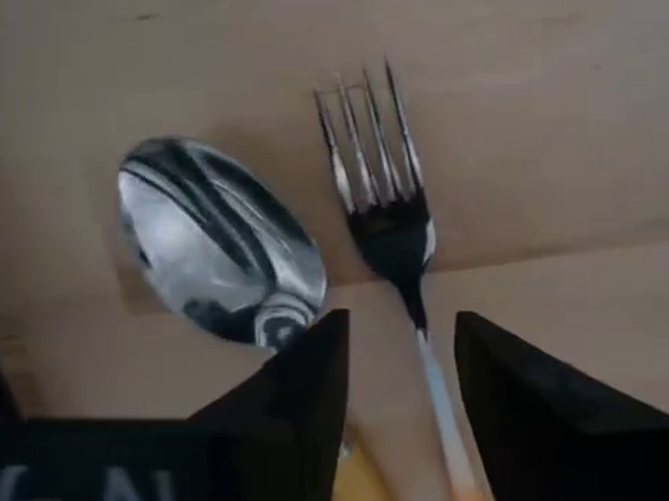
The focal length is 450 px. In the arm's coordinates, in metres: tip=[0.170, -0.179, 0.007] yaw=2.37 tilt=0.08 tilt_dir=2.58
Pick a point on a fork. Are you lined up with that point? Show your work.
Fork: pixel (377, 210)
Spot straight below the gripper: (398, 305)
Gap right in the picture ≈ -0.006 m
Gap up in the picture ≈ 0.028 m
Picture right, in the arm's axes = (cos(yaw), sin(yaw)) = (cos(2.37), sin(2.37)) = (-0.717, 0.697)
Picture up, in the arm's axes = (-sin(yaw), cos(yaw)) = (-0.697, -0.717)
Move = gap right × picture right + gap up × picture up = -0.006 × (-0.717, 0.697) + 0.028 × (-0.697, -0.717) = (-0.015, -0.024) m
Target = tip + move = (0.170, -0.179) + (-0.015, -0.024) = (0.155, -0.203) m
Length of the move = √((-0.015)² + (-0.024)²) = 0.028 m
Lined up (within 0.02 m)? 0.028 ≥ 0.02, so no
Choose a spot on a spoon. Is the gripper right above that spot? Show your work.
Spoon: pixel (218, 258)
Spot straight below the gripper: (398, 305)
Gap right in the picture ≈ -0.045 m
Gap up in the picture ≈ 0.018 m
Picture right, in the arm's axes = (cos(yaw), sin(yaw)) = (cos(2.37), sin(2.37)) = (-0.717, 0.697)
Picture up, in the arm's axes = (-sin(yaw), cos(yaw)) = (-0.697, -0.717)
Move = gap right × picture right + gap up × picture up = -0.045 × (-0.717, 0.697) + 0.018 × (-0.697, -0.717) = (0.020, -0.044) m
Target = tip + move = (0.170, -0.179) + (0.020, -0.044) = (0.190, -0.223) m
Length of the move = √(0.020² + (-0.044)²) = 0.048 m
Lined up (within 0.02 m)? 0.048 ≥ 0.02, so no
